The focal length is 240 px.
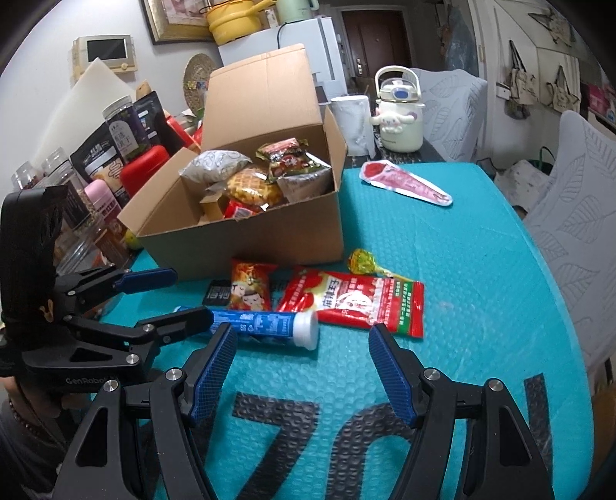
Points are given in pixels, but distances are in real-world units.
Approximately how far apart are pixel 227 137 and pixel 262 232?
0.897 feet

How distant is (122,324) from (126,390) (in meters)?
0.269

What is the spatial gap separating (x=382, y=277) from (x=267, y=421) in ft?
0.544

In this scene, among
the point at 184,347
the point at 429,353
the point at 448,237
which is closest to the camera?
the point at 429,353

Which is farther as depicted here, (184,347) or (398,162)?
(398,162)

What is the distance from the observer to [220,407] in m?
0.165

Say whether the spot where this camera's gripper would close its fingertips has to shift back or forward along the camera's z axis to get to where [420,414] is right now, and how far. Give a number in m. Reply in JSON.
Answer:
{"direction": "back", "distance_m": 0.071}

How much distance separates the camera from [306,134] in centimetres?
35.9

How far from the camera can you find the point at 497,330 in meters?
0.152

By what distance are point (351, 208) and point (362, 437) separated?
270 mm

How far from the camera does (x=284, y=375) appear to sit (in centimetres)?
17.9

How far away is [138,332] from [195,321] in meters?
0.042

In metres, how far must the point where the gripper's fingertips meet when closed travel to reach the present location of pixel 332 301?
0.084

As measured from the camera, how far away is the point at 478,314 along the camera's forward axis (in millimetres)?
169

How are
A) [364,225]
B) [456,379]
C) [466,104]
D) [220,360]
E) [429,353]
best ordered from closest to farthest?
[220,360]
[456,379]
[429,353]
[364,225]
[466,104]

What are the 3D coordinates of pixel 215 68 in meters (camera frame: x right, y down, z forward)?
(-0.306, -0.676, 0.573)

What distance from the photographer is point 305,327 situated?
175 mm

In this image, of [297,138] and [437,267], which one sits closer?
[437,267]

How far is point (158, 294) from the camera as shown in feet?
0.919

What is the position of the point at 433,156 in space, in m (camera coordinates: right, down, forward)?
(0.277, -0.226, 0.414)

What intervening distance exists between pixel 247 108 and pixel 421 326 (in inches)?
17.34

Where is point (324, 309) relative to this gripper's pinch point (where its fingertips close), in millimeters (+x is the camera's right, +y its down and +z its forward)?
(18, 5, 77)

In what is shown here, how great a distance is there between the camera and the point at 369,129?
41.6 centimetres

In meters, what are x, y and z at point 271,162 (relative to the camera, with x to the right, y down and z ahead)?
(-0.045, -0.141, 0.309)

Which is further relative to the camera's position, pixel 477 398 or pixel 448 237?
pixel 448 237

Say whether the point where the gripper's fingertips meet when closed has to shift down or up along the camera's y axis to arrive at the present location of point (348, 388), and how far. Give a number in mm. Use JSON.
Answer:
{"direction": "down", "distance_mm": 59}

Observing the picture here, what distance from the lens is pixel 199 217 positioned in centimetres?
37.6
